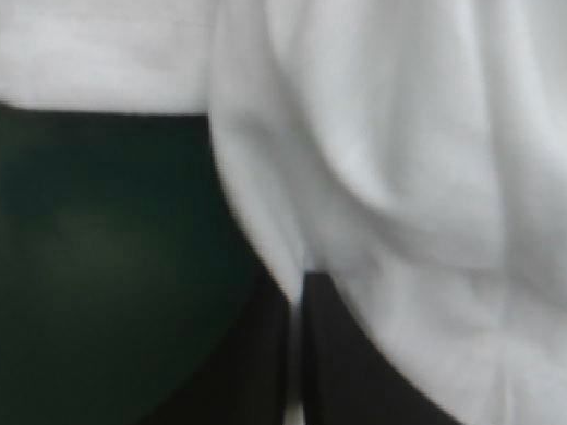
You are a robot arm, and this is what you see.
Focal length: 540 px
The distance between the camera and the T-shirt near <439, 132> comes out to 10.1 cm.
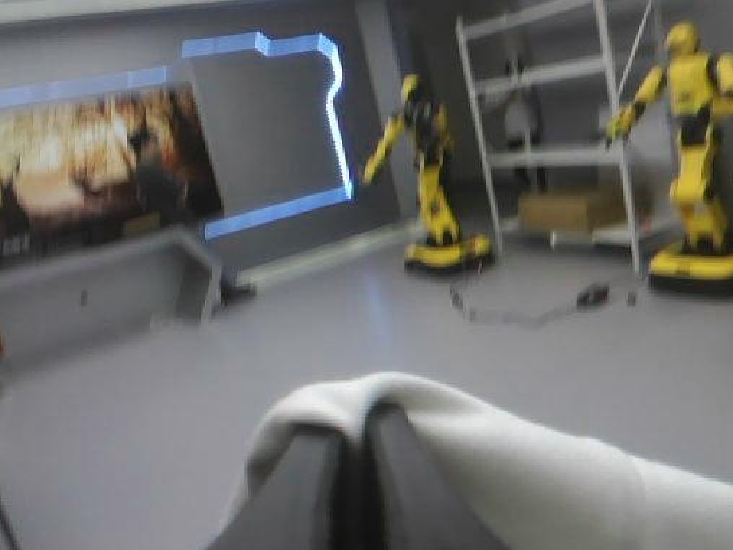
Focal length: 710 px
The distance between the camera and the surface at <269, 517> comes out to 8.2 cm.
